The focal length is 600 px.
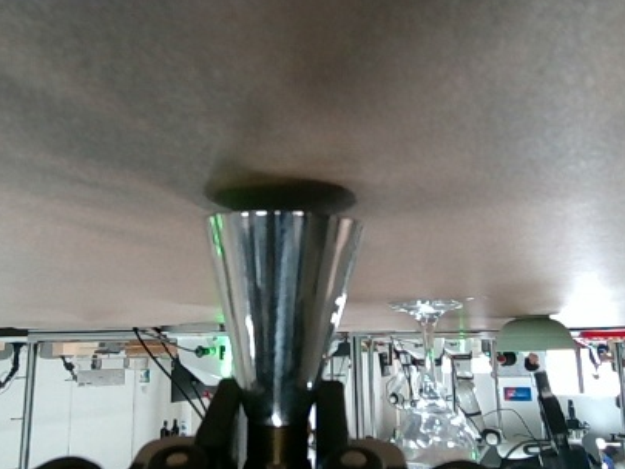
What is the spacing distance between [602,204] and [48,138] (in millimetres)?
136

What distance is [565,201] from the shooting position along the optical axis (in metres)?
0.156

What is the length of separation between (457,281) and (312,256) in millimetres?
238

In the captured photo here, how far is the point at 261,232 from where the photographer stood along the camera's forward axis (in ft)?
0.425

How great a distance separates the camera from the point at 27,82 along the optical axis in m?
0.079

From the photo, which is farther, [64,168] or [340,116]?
[64,168]

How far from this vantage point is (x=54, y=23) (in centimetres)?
6.4

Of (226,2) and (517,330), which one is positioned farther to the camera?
(517,330)

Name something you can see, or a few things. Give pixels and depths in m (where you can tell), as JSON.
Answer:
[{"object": "bowl", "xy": [536, 337], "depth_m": 0.992}, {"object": "glass", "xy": [428, 397]}, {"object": "cup", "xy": [280, 296], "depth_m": 0.132}]

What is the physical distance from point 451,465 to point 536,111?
0.221 ft

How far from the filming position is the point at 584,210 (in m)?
0.168

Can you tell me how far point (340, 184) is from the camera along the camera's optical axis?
133 millimetres

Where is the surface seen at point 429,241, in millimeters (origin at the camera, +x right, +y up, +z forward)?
(42, -2, 213)

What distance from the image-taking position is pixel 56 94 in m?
0.083

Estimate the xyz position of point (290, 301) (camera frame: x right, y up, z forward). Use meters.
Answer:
(-0.005, -0.015, 0.132)

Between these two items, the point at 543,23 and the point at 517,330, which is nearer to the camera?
the point at 543,23

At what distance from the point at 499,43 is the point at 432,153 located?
0.139 feet

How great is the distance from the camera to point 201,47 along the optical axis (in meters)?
0.070
